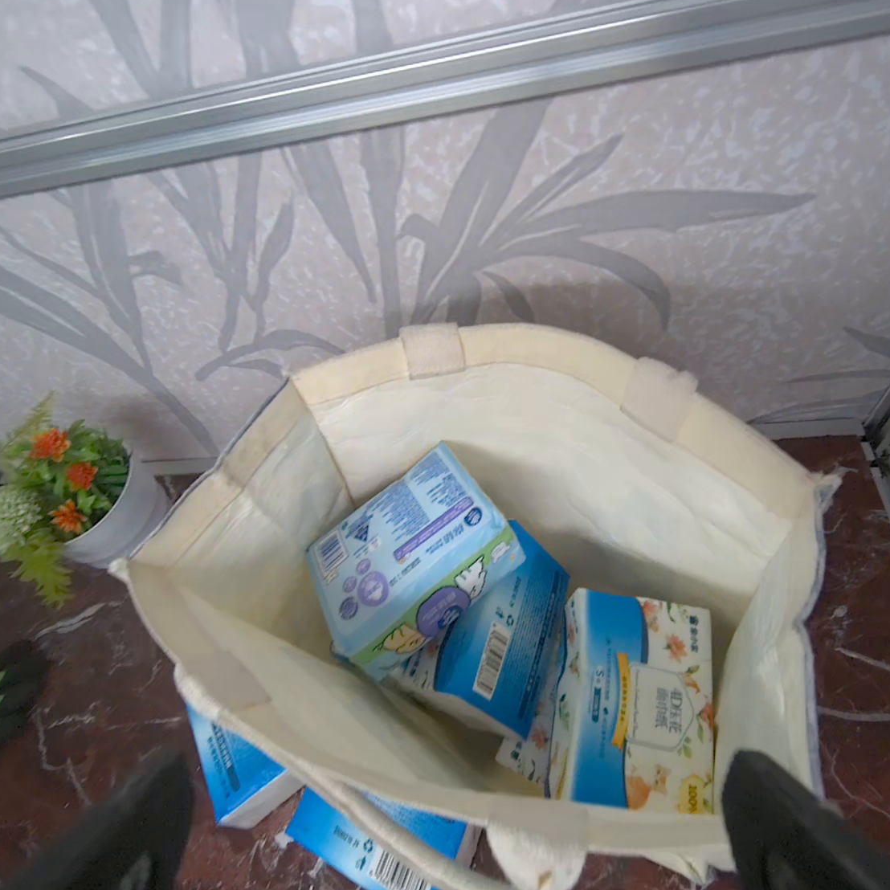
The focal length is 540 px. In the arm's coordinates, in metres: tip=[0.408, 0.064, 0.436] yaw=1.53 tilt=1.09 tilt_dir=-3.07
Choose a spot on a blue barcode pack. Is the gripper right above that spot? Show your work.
Blue barcode pack: pixel (323, 830)
Going straight down, the gripper lands at: (533, 826)
Gap right in the image: about -0.179 m
Gap up in the image: about 0.009 m
Image right, in the arm's axes = (cos(yaw), sin(yaw)) = (cos(1.53), sin(1.53)) = (0.041, 0.999)
Image up, in the arm's axes = (-sin(yaw), cos(yaw)) = (-0.999, 0.041)
Move = gap right * image right + gap up * image up = -0.179 * (0.041, 0.999) + 0.009 * (-0.999, 0.041) = (-0.016, -0.178) m
Target = tip + move = (0.408, 0.064) + (-0.016, -0.178) = (0.392, -0.114) m
Length of the move = sqrt((-0.016)^2 + (-0.178)^2) = 0.179 m
Lined up (within 0.02 m)? 0.179 >= 0.02, so no
